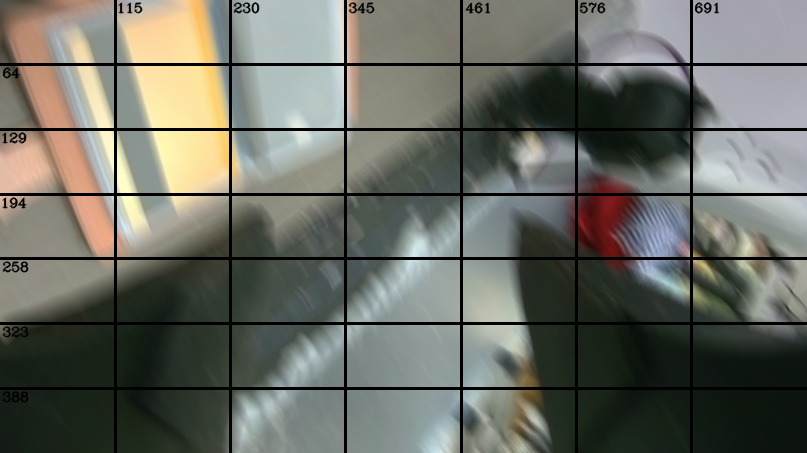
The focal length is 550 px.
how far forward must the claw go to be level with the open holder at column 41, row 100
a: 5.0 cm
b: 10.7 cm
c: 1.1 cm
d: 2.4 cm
a
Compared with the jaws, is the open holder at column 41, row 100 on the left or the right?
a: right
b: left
b
